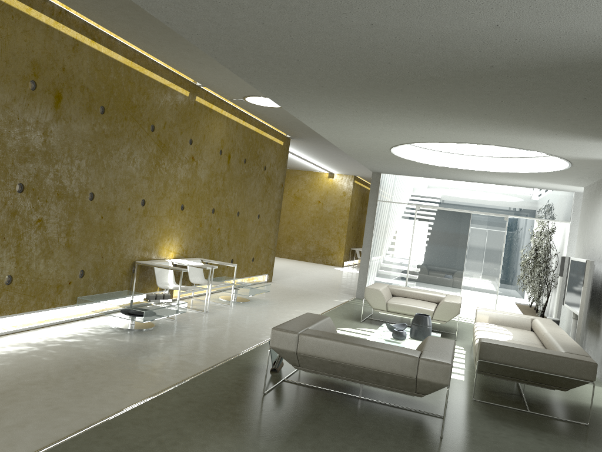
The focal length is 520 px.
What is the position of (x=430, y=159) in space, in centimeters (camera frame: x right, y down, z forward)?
(214, -110, 866)

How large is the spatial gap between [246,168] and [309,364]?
238 inches

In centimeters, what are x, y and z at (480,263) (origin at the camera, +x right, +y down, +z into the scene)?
(356, 75, 1032)

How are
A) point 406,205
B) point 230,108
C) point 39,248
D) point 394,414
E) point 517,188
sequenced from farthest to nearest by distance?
point 406,205 > point 517,188 > point 230,108 > point 39,248 > point 394,414

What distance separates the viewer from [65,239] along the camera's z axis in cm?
571

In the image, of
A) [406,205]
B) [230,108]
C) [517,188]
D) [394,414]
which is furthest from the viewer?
[406,205]

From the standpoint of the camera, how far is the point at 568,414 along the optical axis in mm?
4965

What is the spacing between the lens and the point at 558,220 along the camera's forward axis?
9.95m

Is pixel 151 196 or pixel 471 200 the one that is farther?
pixel 471 200

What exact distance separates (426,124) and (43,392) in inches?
173

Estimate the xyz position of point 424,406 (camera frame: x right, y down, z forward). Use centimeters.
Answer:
(110, 160, 464)

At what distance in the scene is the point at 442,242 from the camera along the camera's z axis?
10566 mm

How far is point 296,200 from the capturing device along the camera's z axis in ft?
62.8

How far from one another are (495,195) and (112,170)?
24.0 feet

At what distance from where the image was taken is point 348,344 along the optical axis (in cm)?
417

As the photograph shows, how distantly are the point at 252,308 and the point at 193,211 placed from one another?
1.80m

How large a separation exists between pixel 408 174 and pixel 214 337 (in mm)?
6055

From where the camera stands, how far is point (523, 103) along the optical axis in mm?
4329

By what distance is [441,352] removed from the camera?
4.26m

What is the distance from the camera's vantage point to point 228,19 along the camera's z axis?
330 centimetres

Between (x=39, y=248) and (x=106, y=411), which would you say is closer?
(x=106, y=411)

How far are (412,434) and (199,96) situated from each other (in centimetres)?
586
